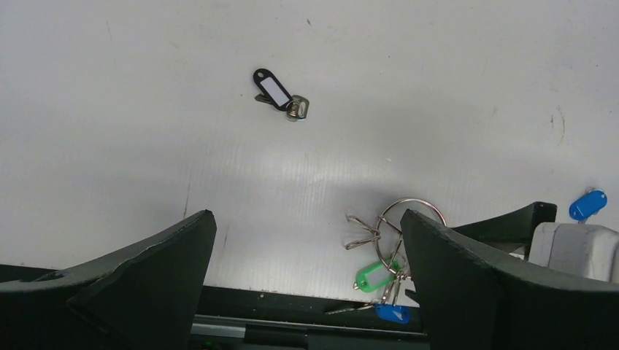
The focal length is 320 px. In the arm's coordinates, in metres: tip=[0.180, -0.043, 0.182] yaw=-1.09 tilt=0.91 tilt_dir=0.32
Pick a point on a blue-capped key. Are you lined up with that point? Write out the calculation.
Blue-capped key: pixel (394, 313)
Going straight down, the gripper lands at: (279, 199)
Gap right in the image ≈ 0.123 m
Gap up in the image ≈ -0.124 m
Image right, in the arm's axes = (cos(yaw), sin(yaw)) = (cos(-1.09), sin(-1.09)) = (0.462, -0.887)
Image up, in the arm's axes = (-sin(yaw), cos(yaw)) = (0.887, 0.462)
Move = gap right * image right + gap up * image up = 0.123 * (0.462, -0.887) + (-0.124) * (0.887, 0.462) = (-0.053, -0.166) m
Target = tip + move = (0.180, -0.043) + (-0.053, -0.166) = (0.127, -0.209) m
Length of the move = sqrt((-0.053)^2 + (-0.166)^2) = 0.174 m
Lined up (within 0.02 m)? 0.174 >= 0.02, so no
